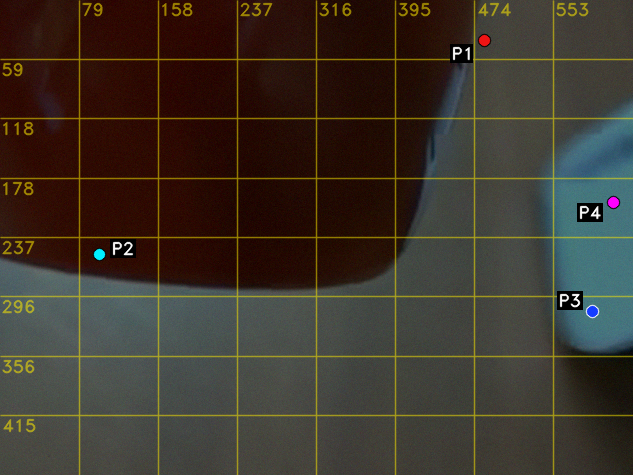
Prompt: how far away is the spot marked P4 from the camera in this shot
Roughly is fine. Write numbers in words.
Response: Three hundred two millimetres.

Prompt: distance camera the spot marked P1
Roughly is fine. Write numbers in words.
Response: Three hundred eighty millimetres.

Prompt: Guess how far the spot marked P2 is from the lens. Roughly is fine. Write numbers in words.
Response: Seventy-seven millimetres.

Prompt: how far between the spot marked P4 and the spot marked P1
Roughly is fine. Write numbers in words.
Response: One hundred eleven millimetres.

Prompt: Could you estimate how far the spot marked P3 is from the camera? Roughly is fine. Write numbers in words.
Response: Two hundred ninety-two millimetres.

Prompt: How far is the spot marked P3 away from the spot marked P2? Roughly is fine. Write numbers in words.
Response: Two hundred forty-three millimetres.

